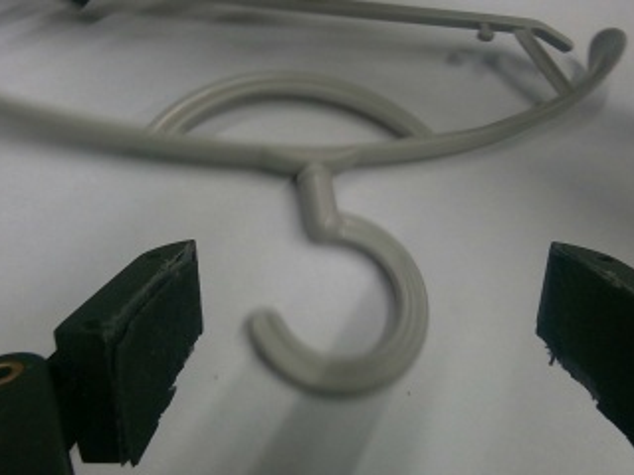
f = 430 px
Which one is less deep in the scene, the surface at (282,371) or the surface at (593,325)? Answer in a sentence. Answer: In the depth comparison of the surface at (282,371) and the surface at (593,325), the closer one is the surface at (593,325).
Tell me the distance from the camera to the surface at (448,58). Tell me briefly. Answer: The depth of the surface at (448,58) is 25.3 centimetres.
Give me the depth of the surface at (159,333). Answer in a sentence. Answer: Looking through the camera, the surface at (159,333) is about 7.7 centimetres away.
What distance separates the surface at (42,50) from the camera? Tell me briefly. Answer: The scene depth at the surface at (42,50) is 19.3 centimetres.
